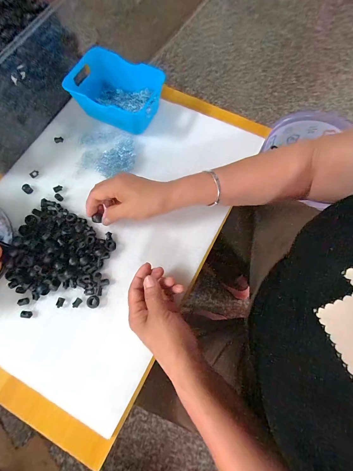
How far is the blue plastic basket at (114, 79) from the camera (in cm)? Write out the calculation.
Endpoints: (67, 74), (157, 109)
Physical span ≈ 17.2 cm
Span in the image = √((157 - 67)² + (109 - 74)²) = 97 px
Focal length ≈ 240 px
Depth = focal length · physical span / span in the image = 240 · 17.2 / 97 = 42.6 cm
